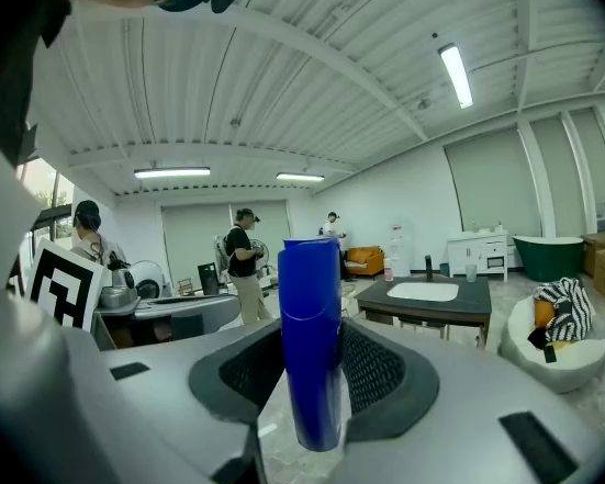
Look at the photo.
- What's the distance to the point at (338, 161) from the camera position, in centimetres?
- 353.6 centimetres
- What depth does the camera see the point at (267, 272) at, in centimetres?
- 447.6 centimetres
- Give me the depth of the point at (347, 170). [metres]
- 3.695 metres
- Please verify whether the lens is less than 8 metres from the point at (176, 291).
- yes
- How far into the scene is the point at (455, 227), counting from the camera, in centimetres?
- 235.9 centimetres
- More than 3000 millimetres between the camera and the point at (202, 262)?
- yes
